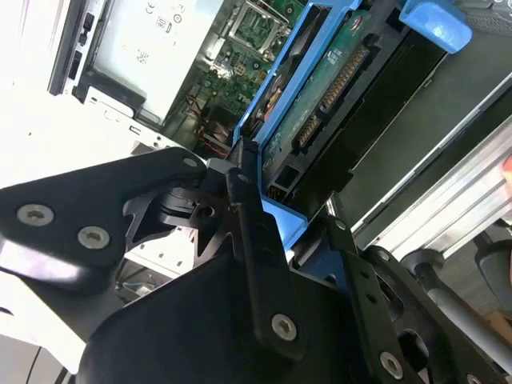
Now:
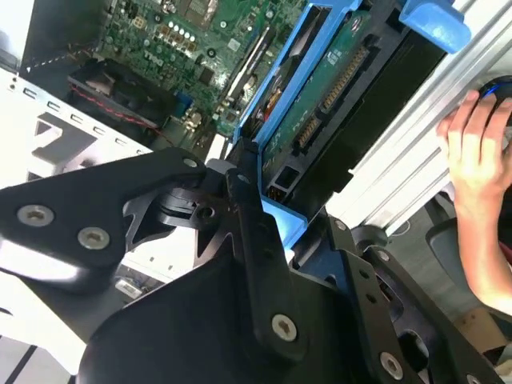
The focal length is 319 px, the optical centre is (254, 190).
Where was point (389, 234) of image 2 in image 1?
[446, 257]
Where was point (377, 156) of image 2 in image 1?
[444, 187]
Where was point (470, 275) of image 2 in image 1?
out of view
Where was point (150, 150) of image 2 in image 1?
hidden
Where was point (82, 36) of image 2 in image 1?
[191, 83]
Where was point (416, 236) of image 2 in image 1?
hidden
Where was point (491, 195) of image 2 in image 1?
out of view
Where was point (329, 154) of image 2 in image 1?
moved
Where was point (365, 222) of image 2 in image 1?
[424, 246]
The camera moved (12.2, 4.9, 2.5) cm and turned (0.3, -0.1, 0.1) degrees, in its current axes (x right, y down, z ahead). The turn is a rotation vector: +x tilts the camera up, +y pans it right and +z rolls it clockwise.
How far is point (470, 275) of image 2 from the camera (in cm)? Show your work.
In image 1: out of view, so can't triangulate
Depth: about 59.5 cm
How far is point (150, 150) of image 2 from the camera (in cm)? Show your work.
In image 1: hidden, so can't triangulate
Depth: about 30.8 cm
